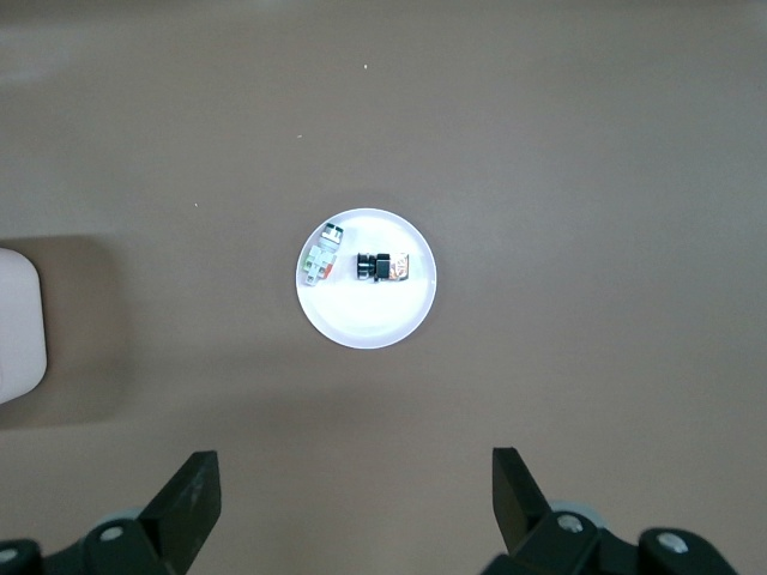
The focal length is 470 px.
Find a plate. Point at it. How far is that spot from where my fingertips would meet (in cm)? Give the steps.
Where the fingertips would meet: at (355, 458), depth ≈ 16.4 cm
Plate: at (368, 314), depth ≈ 62.6 cm
Forward = object depth − fingertip depth = 62.6 − 16.4 = 46.2 cm
Right of the fingertips ≈ -1.3 cm
Down from the fingertips ≈ -2.6 cm
Straight-line distance = √(forward² + right² + down²) = √(46.2² + (-1.3)² + (-2.6)²) = 46.3 cm
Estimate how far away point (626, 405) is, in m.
0.630
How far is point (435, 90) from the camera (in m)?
0.621
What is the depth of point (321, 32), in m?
0.619
